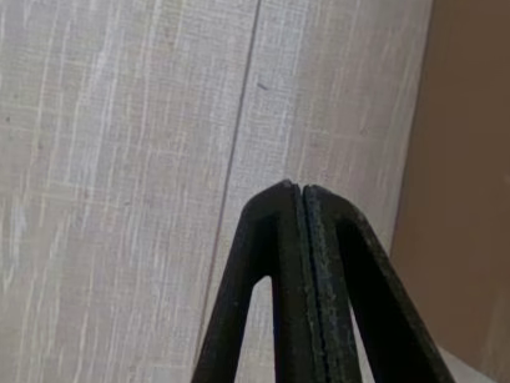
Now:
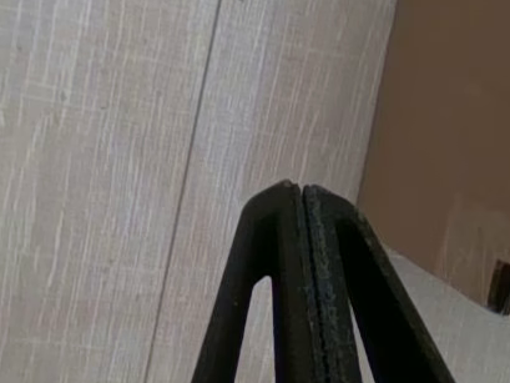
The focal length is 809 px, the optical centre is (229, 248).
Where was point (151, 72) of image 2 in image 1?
[175, 166]
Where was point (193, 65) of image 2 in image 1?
[218, 156]
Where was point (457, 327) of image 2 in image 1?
out of view
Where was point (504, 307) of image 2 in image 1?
out of view
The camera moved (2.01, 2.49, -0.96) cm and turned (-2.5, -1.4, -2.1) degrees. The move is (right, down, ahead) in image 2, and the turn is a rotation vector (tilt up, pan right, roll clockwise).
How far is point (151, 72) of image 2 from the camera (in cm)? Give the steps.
In image 1: (175, 166)
Lens distortion: small
Without the rotation = (175, 166) rotated by (2.5, 1.4, 2.1) degrees = (198, 129)
Disparity in y = 129 − 72 = 57 px
Pixels from centre = 129 − 248 = -119 px
Depth = (focal length × move down − pixels from centre × move ahead) / disparity = (809 × 2.49 − (-119) × (-0.96)) / 57 = (2014.41 − 114.24) / 57 = 1900.17 / 57 = 33.3 cm
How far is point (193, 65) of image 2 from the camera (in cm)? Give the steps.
In image 1: (218, 156)
Lens distortion: small
Without the rotation = (218, 156) rotated by (2.5, 1.4, 2.1) degrees = (242, 120)
Disparity in y = 120 − 65 = 55 px
Pixels from centre = 120 − 248 = -128 px
Depth = (focal length × move down − pixels from centre × move ahead) / disparity = (809 × 2.49 − (-128) × (-0.96)) / 55 = (2014.41 − 122.88) / 55 = 1891.53 / 55 = 34.4 cm
